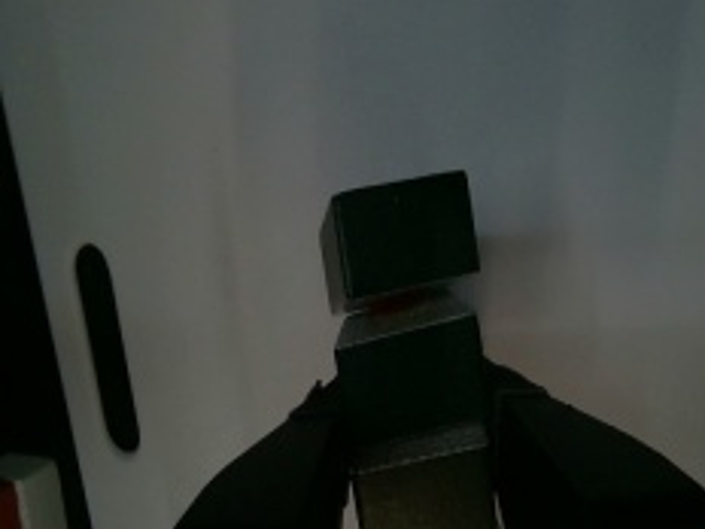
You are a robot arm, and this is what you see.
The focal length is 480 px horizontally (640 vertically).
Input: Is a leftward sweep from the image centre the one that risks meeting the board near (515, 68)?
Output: No.
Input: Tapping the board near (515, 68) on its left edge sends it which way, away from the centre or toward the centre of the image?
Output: Away from the centre.
